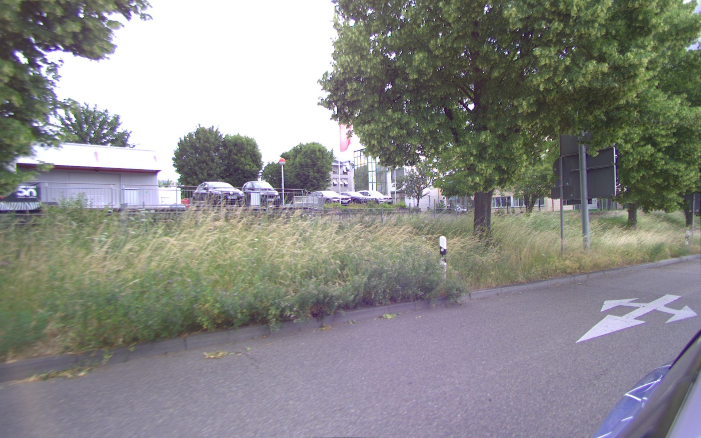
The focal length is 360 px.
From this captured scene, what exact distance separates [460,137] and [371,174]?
56.6 meters

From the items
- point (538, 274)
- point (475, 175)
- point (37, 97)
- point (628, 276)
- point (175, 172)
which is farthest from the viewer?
point (175, 172)

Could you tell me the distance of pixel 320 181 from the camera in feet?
174

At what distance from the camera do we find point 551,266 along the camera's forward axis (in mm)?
9261

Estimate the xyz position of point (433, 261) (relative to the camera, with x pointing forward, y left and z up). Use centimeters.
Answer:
(640, -155, -79)

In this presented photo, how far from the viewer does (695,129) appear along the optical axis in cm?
1673

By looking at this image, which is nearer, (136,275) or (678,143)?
(136,275)

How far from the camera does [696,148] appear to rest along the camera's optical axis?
657 inches

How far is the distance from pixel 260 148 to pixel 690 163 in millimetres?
55831

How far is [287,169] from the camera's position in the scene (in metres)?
60.1

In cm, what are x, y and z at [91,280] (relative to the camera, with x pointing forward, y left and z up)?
(430, 302, -75)

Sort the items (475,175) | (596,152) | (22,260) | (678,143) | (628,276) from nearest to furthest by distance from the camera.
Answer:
(22,260), (475,175), (628,276), (596,152), (678,143)

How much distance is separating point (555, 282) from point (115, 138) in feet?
181

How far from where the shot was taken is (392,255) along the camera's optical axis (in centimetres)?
618

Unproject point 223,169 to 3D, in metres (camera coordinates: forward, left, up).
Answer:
(58.69, 19.72, 6.99)

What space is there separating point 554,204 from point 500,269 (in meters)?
39.0

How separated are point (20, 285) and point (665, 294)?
35.9 ft

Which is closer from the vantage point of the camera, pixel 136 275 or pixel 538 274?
pixel 136 275

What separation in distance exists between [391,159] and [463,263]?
3.12m

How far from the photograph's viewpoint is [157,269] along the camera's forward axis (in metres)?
4.59

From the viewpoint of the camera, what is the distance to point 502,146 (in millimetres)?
8574

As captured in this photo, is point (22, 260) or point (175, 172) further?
point (175, 172)

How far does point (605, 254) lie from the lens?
11644 mm
